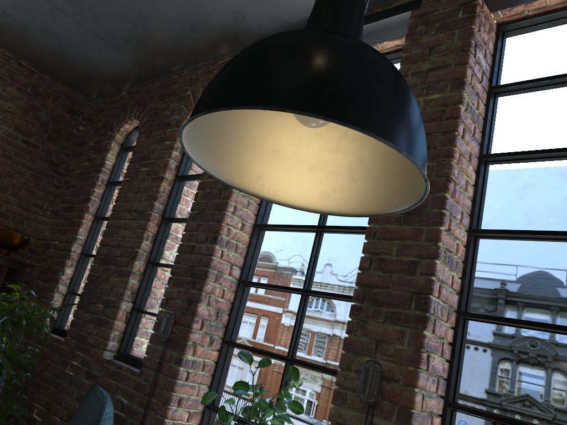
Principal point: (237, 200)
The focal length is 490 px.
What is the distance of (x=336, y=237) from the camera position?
2490 millimetres

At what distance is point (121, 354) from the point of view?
301 centimetres

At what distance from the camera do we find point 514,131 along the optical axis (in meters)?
2.08

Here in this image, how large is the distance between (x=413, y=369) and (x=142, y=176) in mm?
2339

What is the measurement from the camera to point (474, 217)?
201 cm

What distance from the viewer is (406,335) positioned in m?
1.76

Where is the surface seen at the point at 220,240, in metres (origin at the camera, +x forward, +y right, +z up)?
(2.68, -0.09, -0.22)

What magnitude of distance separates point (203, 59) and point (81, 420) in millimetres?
2414

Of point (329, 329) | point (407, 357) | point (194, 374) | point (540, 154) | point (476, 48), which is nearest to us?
point (407, 357)

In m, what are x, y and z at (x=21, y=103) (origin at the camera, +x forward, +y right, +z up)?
(4.24, -1.87, 0.84)

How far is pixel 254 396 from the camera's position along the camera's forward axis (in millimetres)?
2080

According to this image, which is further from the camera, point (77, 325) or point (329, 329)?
point (77, 325)

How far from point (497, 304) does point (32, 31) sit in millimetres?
3631

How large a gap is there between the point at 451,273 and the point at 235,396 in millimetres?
1284

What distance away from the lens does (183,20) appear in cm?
311

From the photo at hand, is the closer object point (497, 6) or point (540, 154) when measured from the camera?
point (540, 154)

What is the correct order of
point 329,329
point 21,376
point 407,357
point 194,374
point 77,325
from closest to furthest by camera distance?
point 407,357 < point 329,329 < point 194,374 < point 21,376 < point 77,325

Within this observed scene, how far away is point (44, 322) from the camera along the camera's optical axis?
9.49 ft

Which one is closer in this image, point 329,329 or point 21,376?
point 329,329

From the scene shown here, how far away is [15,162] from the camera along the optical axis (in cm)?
419

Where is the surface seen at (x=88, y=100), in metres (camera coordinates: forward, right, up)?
(4.67, -1.43, 0.95)

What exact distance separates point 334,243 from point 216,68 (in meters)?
1.58

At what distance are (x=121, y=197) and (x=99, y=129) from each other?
1.04 m
